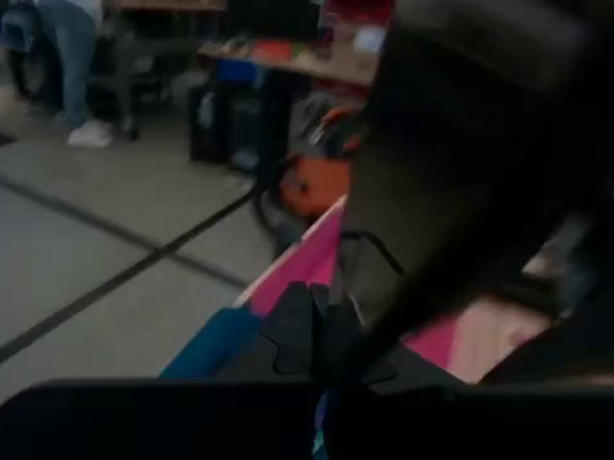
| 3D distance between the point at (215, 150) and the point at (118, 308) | 1.5 m |
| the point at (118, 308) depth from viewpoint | 1.6 m |
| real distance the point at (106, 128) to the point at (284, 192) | 1.9 m |
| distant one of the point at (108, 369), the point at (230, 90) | the point at (230, 90) |
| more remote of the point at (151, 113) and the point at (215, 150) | the point at (151, 113) |
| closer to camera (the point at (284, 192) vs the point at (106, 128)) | the point at (284, 192) |
